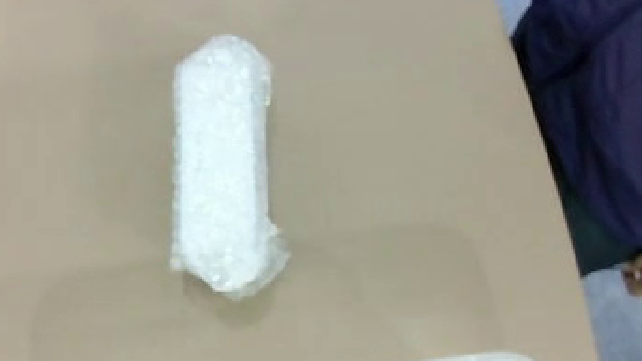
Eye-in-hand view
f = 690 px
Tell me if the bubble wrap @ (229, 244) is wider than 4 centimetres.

Yes

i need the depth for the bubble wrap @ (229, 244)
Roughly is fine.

From where the picture was taken, the bubble wrap @ (229, 244) is about 0.41 metres away.

